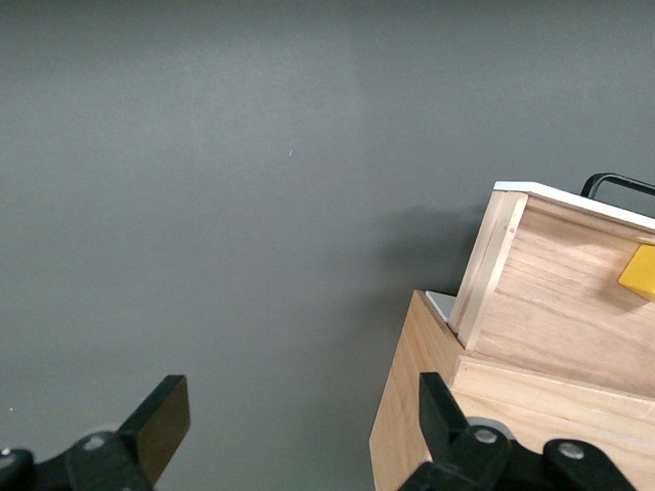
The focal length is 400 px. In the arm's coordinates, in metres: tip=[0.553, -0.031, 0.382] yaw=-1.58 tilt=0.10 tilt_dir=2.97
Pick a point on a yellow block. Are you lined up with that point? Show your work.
Yellow block: pixel (638, 276)
Where the gripper would land: (327, 241)
Offset right in the image ~ 0.324 m
Offset up in the image ~ -0.019 m
Image right, in the arm's axes = (cos(yaw), sin(yaw)) = (cos(-1.58), sin(-1.58)) = (-0.009, -1.000)
Image up, in the arm's axes = (-sin(yaw), cos(yaw)) = (1.000, -0.009)
Move = offset right * image right + offset up * image up = 0.324 * (-0.009, -1.000) + (-0.019) * (1.000, -0.009) = (-0.022, -0.324) m
New position = tip + move = (0.553, -0.031) + (-0.022, -0.324) = (0.531, -0.355) m
Length of the move = sqrt((-0.022)**2 + (-0.324)**2) = 0.325 m
Lined up (within 0.02 m)? 0.325 >= 0.02, so no
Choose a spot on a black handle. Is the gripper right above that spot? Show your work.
Black handle: pixel (597, 179)
Where the gripper would land: (327, 241)
Offset right in the image ~ 0.265 m
Offset up in the image ~ 0.081 m
Image right, in the arm's axes = (cos(yaw), sin(yaw)) = (cos(-1.58), sin(-1.58)) = (-0.009, -1.000)
Image up, in the arm's axes = (-sin(yaw), cos(yaw)) = (1.000, -0.009)
Move = offset right * image right + offset up * image up = 0.265 * (-0.009, -1.000) + 0.081 * (1.000, -0.009) = (0.079, -0.266) m
New position = tip + move = (0.553, -0.031) + (0.079, -0.266) = (0.632, -0.297) m
Length of the move = sqrt(0.079**2 + (-0.266)**2) = 0.277 m
Lined up (within 0.02 m)? 0.277 >= 0.02, so no
